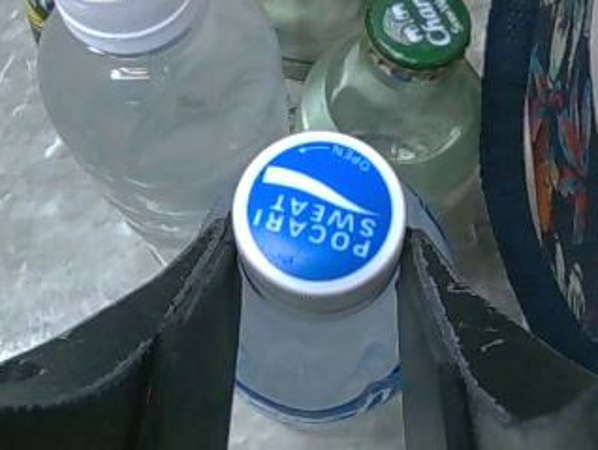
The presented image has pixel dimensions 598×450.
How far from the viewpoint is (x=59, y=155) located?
13.81 inches

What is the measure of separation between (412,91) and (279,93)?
36 mm

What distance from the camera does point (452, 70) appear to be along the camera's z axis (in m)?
0.190

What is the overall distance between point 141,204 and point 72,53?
52 mm

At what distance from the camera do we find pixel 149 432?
0.077 meters

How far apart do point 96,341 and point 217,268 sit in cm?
3.1

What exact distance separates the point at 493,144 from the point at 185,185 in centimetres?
9.4

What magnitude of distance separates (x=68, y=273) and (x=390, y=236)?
0.244 m

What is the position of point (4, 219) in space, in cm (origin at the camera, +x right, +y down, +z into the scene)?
(-13.2, -0.3, 34.3)

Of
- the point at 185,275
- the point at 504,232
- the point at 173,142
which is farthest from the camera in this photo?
the point at 504,232

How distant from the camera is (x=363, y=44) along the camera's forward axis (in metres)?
0.190

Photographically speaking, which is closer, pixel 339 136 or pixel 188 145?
pixel 339 136

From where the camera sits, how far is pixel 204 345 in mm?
103

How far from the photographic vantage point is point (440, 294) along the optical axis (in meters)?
0.105

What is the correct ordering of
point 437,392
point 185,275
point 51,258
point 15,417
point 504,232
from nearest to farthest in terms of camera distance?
point 15,417 → point 437,392 → point 185,275 → point 504,232 → point 51,258

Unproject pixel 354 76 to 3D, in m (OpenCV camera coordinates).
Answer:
(0.016, -0.042, 0.205)

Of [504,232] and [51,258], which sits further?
[51,258]

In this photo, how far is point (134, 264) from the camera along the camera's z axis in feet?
1.103

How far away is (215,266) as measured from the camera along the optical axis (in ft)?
0.387

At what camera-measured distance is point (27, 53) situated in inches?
14.38

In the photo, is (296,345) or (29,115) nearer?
(296,345)

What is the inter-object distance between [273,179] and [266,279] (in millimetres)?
17

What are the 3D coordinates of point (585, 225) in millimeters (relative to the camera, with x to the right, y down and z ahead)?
(82, 0, 206)
